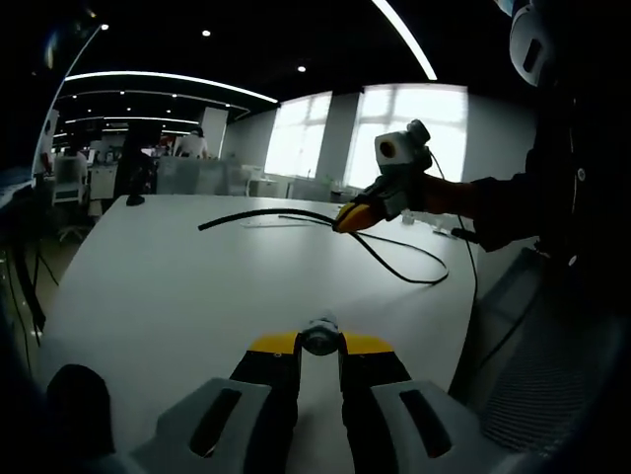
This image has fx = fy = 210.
depth from camera for point (432, 105)
Round it. Spell it out.
two hundred seven centimetres

Report the depth difference of point (303, 157) with respect to point (174, 246). Round it. Spell it out.
three hundred forty-four centimetres

I need the actual distance from point (174, 246) to point (280, 188), not the on-screen one. Round it. Spell it out.
three hundred sixty-five centimetres

Depth estimate for point (399, 264), please. Round it. Spell it out.
fifty-two centimetres

What's the camera depth reading for point (280, 188)? Round it. Spell it out.
three hundred eighty-three centimetres

